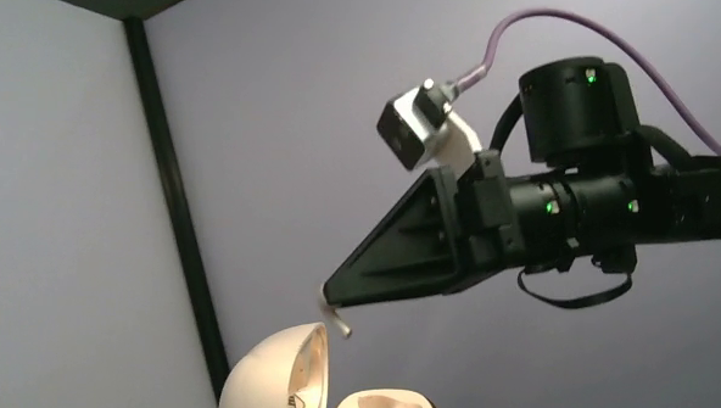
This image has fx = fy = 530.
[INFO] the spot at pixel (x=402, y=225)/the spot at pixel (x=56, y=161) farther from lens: spot at pixel (x=56, y=161)
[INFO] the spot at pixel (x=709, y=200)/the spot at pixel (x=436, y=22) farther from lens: spot at pixel (x=436, y=22)
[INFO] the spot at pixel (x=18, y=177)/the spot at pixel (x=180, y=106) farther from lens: spot at pixel (x=180, y=106)
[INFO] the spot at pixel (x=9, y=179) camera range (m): 0.699
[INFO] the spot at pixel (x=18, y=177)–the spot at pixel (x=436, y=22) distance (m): 0.602
